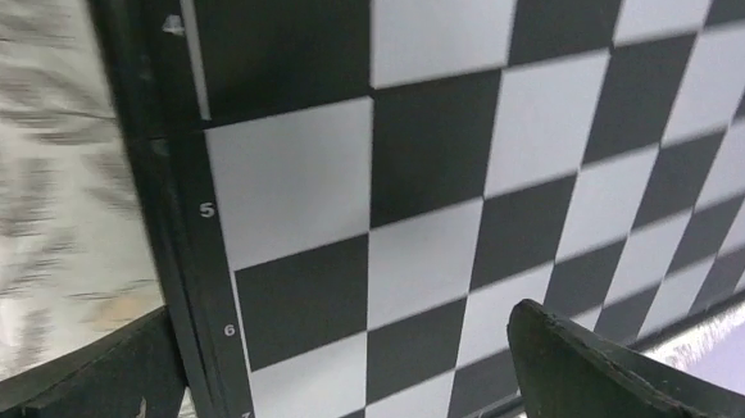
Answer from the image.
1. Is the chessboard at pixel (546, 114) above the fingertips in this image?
yes
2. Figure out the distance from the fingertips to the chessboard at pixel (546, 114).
8.3cm
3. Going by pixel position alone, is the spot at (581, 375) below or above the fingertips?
below
